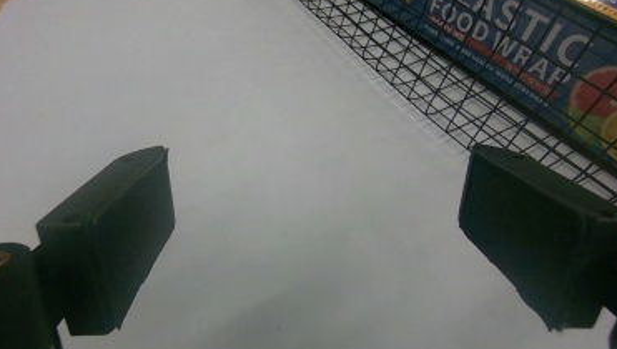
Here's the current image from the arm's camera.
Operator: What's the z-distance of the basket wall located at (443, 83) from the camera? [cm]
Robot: 21.1
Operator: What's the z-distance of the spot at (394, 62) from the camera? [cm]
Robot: 22.3
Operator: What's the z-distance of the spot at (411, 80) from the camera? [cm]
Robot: 21.0
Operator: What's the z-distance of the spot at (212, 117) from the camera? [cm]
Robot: 18.6
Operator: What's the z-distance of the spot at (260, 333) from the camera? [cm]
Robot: 12.3
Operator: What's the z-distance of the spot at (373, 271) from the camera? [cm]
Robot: 13.9
